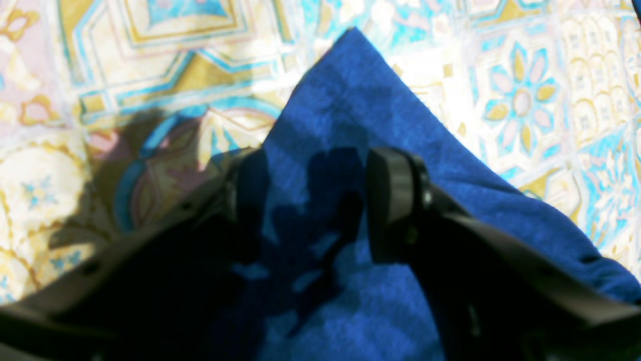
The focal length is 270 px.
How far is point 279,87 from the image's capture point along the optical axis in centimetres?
12.0

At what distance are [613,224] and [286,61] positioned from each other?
27.3 centimetres

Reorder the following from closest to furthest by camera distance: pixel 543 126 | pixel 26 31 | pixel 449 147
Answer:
pixel 26 31
pixel 449 147
pixel 543 126

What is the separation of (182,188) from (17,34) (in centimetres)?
7.6

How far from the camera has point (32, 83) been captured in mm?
94

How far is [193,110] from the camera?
11.0 centimetres

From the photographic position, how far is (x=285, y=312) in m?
0.115

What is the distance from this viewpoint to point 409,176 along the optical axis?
3.32 inches

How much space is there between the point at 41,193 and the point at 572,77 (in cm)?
29.2

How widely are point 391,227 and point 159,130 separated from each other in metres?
0.095

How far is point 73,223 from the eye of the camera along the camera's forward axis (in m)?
0.100

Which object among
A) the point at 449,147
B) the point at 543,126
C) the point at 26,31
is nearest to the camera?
the point at 26,31

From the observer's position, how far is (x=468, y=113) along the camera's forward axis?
0.508ft

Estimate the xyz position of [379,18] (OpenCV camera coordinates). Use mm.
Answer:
(27, -82, 134)

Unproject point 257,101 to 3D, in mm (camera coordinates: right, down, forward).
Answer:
(-30, -35, 118)

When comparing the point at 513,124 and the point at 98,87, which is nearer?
the point at 98,87

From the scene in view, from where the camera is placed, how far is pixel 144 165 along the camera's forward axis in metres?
0.106

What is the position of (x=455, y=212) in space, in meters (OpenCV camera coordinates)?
(0.038, 0.008, 0.079)

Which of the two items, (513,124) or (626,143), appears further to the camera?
(626,143)

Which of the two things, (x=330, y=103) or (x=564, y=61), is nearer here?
(x=330, y=103)

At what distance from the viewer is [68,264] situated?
10.0 centimetres

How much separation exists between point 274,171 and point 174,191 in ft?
0.134

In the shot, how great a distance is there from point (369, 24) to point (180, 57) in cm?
8.8
